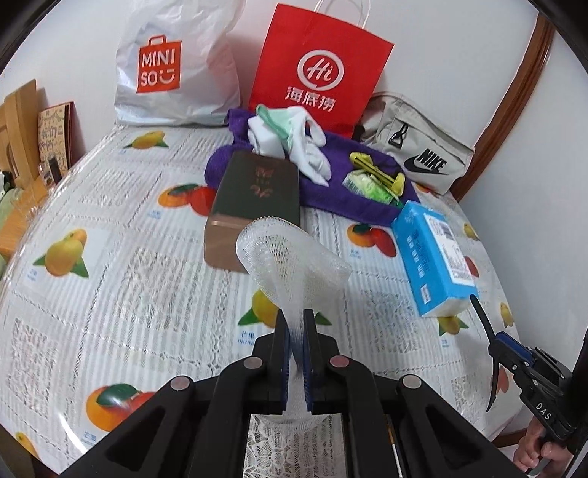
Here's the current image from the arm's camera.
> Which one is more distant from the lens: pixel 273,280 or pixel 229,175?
pixel 229,175
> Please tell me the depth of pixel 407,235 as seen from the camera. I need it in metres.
0.30
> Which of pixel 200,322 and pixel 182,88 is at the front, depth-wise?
pixel 200,322
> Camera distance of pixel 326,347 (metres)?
0.09
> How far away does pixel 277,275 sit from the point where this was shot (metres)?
0.10
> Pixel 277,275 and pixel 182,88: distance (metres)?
0.37
